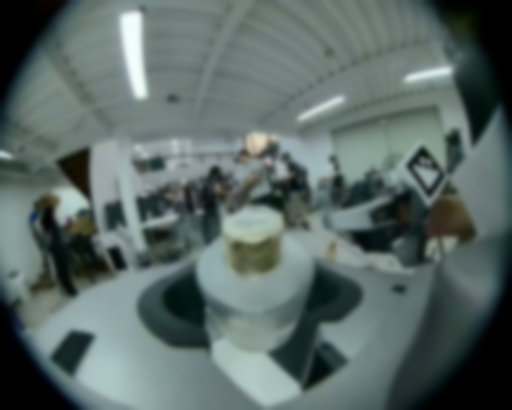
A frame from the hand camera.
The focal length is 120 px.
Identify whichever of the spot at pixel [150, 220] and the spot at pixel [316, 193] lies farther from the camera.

spot at pixel [316, 193]

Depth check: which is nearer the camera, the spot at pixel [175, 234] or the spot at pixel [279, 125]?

spot at pixel [175, 234]

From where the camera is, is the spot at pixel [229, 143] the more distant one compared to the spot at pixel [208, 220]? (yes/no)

Yes.

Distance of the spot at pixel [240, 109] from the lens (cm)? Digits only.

228

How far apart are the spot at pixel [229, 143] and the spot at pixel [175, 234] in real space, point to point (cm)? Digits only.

627

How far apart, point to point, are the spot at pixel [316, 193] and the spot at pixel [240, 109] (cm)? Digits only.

330

